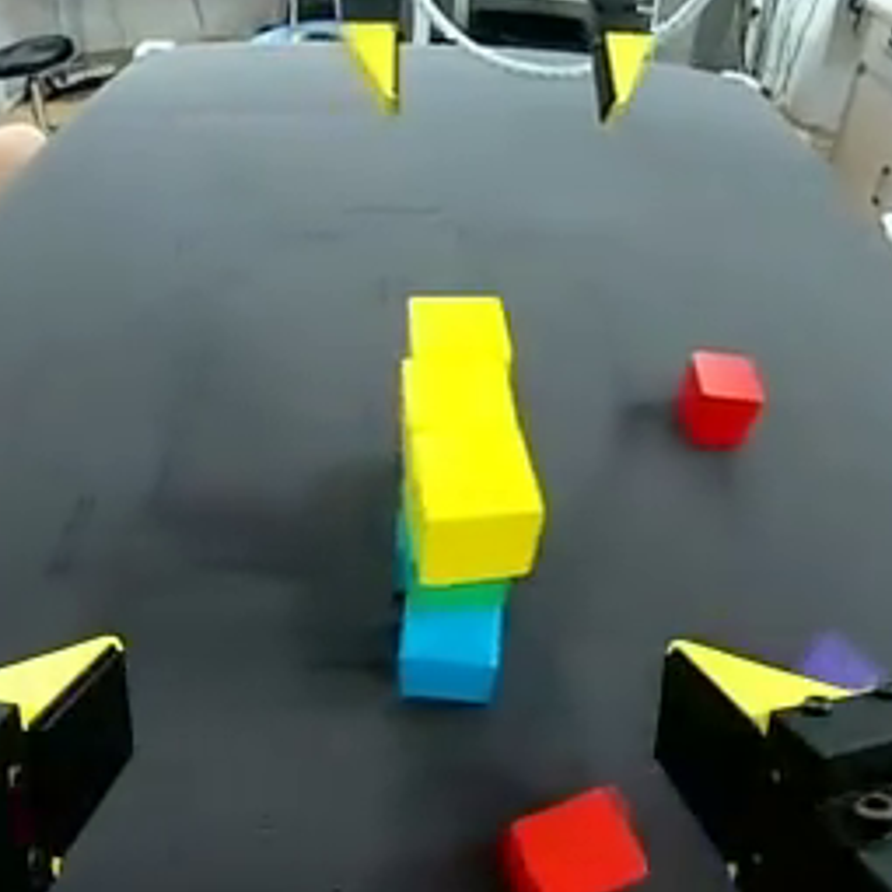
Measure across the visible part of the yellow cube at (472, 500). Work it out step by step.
Real span ≈ 4.3 cm
Edges: (462, 424), (484, 579)
Apparent span = √((484 - 462)² + (579 - 424)²) = 157 px
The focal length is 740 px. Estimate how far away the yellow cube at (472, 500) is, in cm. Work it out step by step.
Depth = focal length × real span / apparent span = 740 × 4.3 / 157 = 20.3 cm
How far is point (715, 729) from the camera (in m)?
0.082
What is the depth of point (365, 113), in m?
0.586
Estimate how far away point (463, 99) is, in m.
0.613
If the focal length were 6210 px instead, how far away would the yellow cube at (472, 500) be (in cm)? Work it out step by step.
Depth = focal length × real span / apparent span = 6210 × 4.3 / 157 = 170.1 cm
